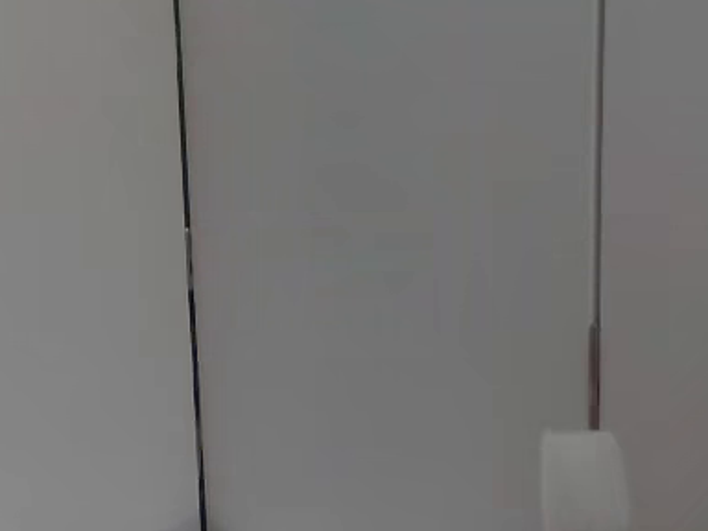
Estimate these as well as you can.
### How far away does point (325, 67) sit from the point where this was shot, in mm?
The camera is 645 mm from point (325, 67).

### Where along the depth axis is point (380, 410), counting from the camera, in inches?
Maybe 24.8 in.

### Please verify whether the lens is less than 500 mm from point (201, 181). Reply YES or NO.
NO.

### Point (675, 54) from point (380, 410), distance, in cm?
~27.3 cm

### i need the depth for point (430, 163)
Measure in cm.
57.2 cm.

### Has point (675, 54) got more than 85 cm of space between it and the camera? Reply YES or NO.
NO.

